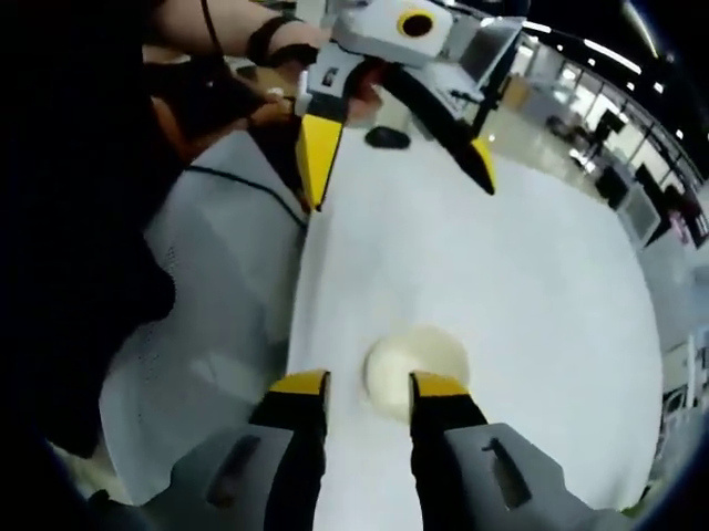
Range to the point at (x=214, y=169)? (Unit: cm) 18.5 cm.
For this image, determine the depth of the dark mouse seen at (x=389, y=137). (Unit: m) That's 0.444 m.
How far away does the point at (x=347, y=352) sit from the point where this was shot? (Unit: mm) It's roughly 248 mm from the lens.
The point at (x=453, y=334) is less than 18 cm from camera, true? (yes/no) no
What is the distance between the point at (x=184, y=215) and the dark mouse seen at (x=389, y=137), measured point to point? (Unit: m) Estimated: 0.422 m.
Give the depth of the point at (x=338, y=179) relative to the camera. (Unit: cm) Around 38.3 cm.
